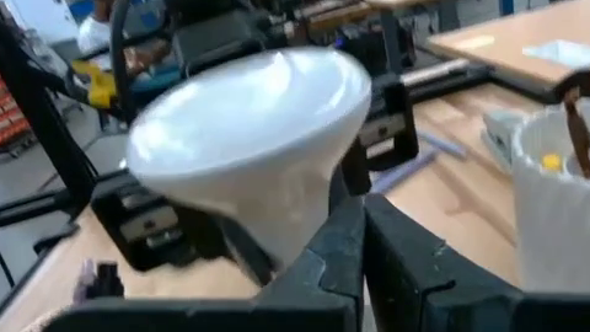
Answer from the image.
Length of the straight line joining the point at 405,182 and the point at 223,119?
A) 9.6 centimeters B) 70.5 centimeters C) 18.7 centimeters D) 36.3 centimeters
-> D
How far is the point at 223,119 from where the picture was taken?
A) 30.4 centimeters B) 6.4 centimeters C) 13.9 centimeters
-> C
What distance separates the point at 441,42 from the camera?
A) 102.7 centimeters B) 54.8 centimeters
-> A
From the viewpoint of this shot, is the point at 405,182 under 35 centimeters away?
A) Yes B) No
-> B
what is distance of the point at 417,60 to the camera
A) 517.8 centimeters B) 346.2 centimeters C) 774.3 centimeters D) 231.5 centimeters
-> B
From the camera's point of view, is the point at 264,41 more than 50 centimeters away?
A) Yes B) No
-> B
